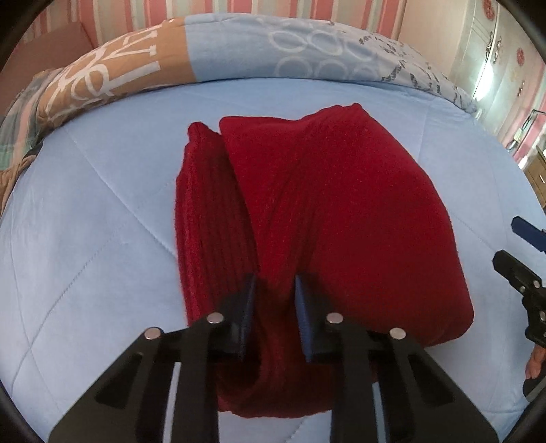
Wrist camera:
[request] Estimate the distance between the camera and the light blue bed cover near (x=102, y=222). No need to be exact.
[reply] 7 in.
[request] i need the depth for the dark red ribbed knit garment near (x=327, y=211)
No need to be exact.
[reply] 5 in.
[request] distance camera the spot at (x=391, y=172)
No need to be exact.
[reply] 6 in.
